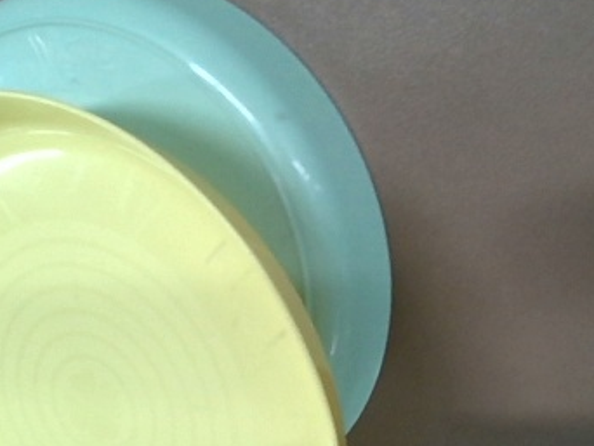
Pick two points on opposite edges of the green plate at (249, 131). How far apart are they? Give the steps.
Actual size ≈ 14.6 cm
Edge pixels: (4, 0), (391, 294)
Apparent size = √((391 − 4)² + (294 − 0)²) = 486 px
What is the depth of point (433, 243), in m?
0.184
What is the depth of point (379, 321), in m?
0.194
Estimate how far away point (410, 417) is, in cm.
20.0
